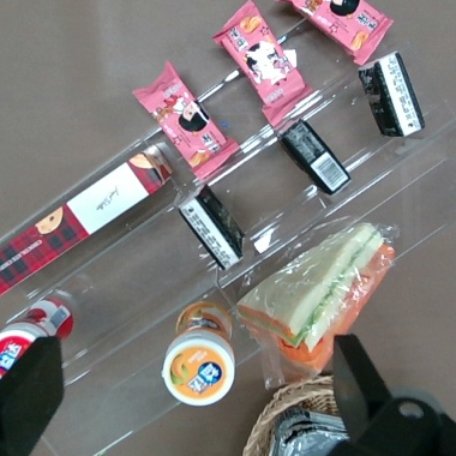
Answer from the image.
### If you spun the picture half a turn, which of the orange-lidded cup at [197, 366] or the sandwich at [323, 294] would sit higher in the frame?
The orange-lidded cup

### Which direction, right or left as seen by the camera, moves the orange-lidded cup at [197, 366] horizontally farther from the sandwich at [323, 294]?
Left

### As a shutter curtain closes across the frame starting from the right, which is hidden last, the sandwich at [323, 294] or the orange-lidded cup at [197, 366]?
The orange-lidded cup

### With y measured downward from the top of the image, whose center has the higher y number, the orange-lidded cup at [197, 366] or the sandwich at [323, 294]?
The orange-lidded cup

